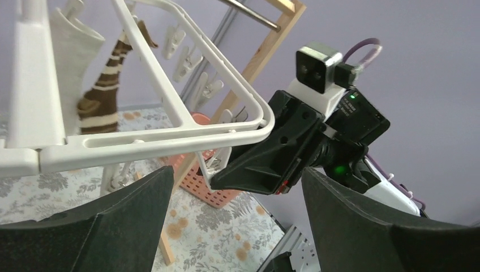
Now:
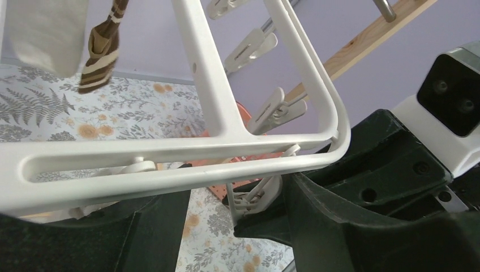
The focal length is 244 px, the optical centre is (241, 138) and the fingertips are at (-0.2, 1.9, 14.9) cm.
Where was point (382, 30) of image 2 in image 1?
[275, 38]
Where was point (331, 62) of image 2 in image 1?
[249, 66]
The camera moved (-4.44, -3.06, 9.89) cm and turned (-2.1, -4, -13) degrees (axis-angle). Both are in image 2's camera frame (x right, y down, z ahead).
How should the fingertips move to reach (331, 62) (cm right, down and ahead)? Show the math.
Same point in image 1: (249, 66)
Lens distortion: small
Without the rotation = (249, 66) rotated by (2.1, 4, 13) degrees = (284, 61)
Disparity in x = 284 − 331 = -47 px
Pixels from centre = 284 − 241 = 43 px
Depth = (focal length × move right − pixels from centre × move ahead) / disparity = (244 × (-4.44) − 43 × 9.89) / (-47) = (-1083.36 − 425.27) / (-47) = -1508.63 / (-47) = 32.1 cm
Right of the camera ≈ 12.0 cm
Down from the camera ≈ -10.2 cm
Offset = (right, down, depth) − fingertips = (12.0, -10.2, 32.1) − (-0.2, 1.9, 14.9) = (12.2, -12.1, 17.2) cm
Would the fingertips close on that exact spot? no
